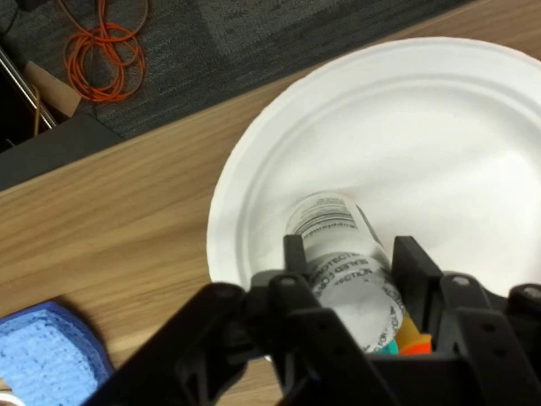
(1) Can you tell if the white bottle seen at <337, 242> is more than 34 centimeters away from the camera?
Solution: no
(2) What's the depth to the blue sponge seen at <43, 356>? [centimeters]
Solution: around 26.5 centimeters
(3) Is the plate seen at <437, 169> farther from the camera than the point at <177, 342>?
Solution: yes
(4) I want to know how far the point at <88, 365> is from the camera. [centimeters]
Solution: around 26.9 centimeters
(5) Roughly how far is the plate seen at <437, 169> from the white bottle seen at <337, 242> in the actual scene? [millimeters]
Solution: around 91 millimeters
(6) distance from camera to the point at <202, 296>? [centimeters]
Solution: around 11.7 centimeters
